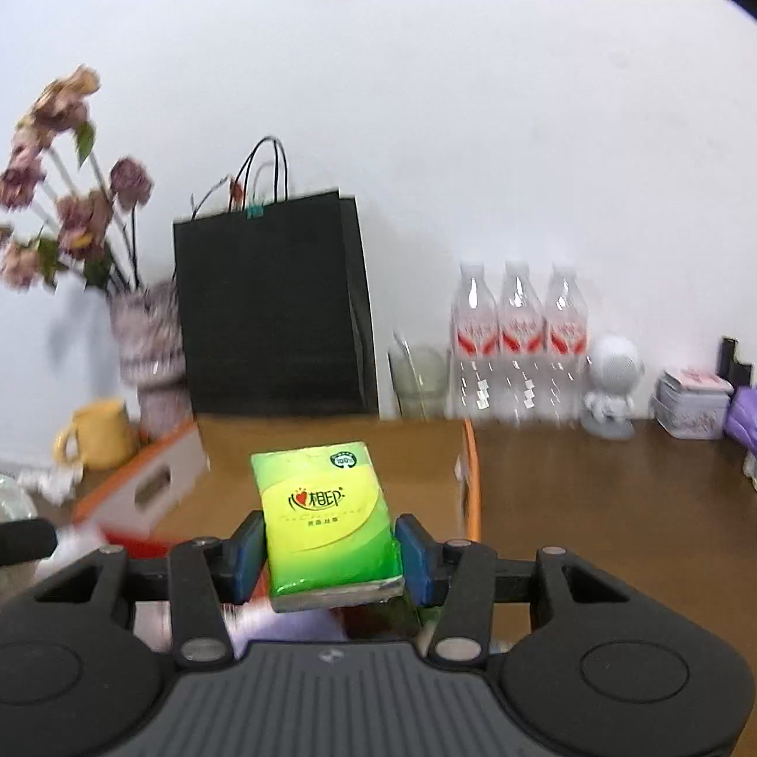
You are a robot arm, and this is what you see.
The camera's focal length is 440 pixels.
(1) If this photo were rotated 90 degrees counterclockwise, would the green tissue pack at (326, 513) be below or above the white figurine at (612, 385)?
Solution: below
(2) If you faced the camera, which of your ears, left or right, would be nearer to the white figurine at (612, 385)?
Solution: left
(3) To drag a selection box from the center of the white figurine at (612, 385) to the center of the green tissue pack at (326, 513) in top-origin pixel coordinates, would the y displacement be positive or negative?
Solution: positive
